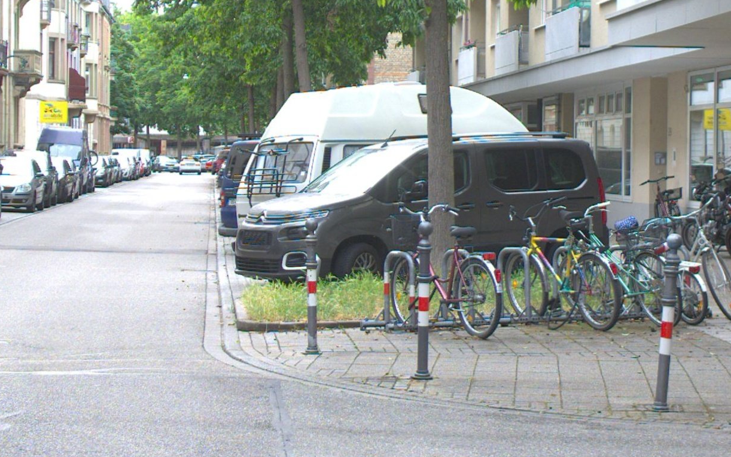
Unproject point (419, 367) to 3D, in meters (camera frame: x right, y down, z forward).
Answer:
(0.38, 0.98, 14.59)

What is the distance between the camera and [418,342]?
16.3 metres

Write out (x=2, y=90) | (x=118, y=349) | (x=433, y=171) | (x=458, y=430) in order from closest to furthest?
1. (x=458, y=430)
2. (x=118, y=349)
3. (x=433, y=171)
4. (x=2, y=90)

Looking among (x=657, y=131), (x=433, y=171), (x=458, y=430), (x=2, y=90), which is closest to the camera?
(x=458, y=430)

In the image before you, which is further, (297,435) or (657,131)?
(657,131)

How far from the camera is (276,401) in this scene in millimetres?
12237

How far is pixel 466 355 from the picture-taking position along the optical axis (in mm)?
15537

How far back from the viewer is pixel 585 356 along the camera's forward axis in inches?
607

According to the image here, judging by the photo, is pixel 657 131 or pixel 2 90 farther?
pixel 2 90

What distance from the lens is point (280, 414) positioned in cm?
1155

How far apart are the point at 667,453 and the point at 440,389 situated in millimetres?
3095

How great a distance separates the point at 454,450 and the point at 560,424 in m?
1.50

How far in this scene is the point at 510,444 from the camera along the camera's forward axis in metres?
10.7

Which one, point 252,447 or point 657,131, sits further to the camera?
point 657,131

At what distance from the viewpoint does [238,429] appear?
11.0 meters

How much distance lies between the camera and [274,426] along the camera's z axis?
1110 cm

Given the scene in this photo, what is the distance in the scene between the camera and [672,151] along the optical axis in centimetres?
3816

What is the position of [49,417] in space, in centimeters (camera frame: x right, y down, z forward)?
(-174, 103, 1125)

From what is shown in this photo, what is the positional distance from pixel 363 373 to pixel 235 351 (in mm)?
1768

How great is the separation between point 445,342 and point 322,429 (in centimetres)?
529

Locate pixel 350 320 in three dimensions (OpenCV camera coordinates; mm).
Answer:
(-129, 808, 18172)

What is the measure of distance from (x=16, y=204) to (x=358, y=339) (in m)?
32.3

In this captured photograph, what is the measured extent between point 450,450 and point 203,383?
3.10 metres
